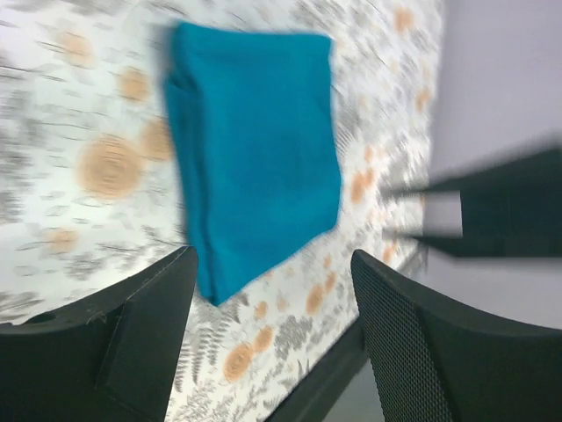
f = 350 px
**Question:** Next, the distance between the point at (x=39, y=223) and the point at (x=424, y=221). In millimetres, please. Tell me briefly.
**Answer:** That's roughly 862 mm.

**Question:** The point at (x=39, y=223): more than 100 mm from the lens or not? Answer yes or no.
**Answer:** yes

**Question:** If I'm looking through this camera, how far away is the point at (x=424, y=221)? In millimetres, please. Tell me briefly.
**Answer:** Estimated at 880 mm.

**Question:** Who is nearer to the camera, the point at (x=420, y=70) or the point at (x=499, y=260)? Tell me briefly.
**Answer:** The point at (x=499, y=260), by the look of it.

